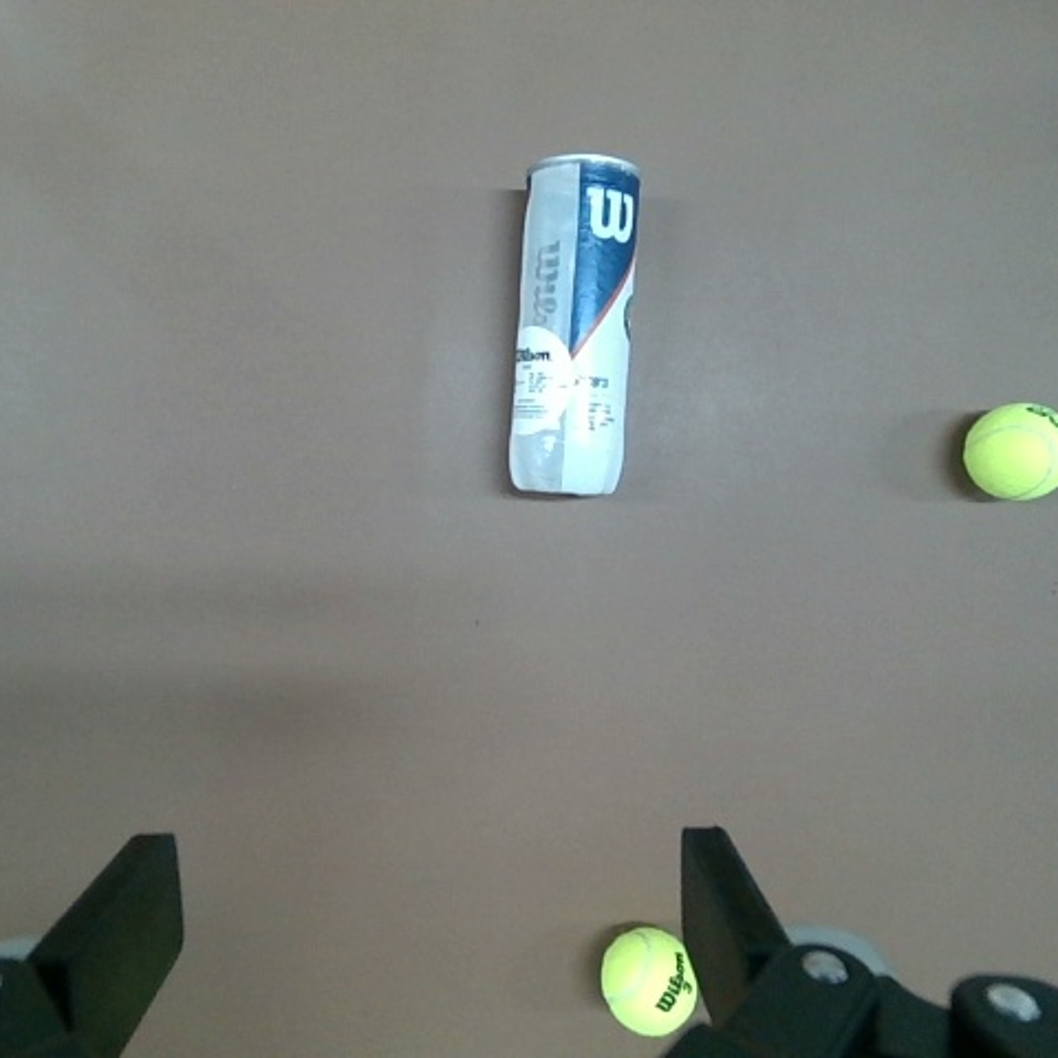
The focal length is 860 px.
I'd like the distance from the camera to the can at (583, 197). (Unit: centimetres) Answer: 52.8 cm
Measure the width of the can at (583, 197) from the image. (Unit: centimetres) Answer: 7.2 cm
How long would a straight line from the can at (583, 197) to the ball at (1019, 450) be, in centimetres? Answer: 33.7 cm
